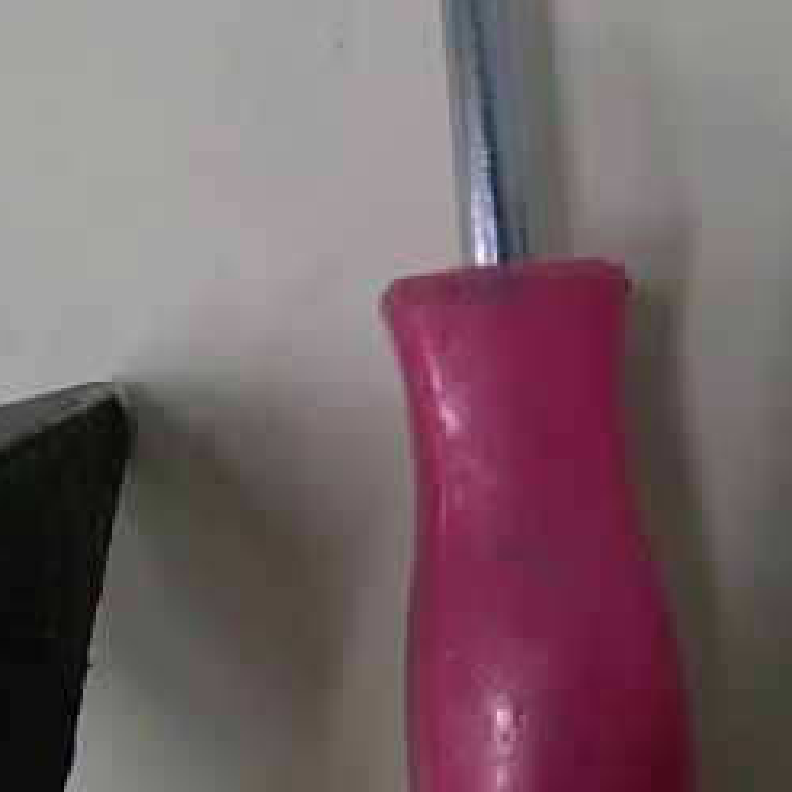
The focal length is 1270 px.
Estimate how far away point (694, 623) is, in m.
0.099
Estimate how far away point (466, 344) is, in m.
0.090
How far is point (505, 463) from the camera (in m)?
0.089
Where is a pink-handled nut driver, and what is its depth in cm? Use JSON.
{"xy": [543, 684], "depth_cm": 8.4}
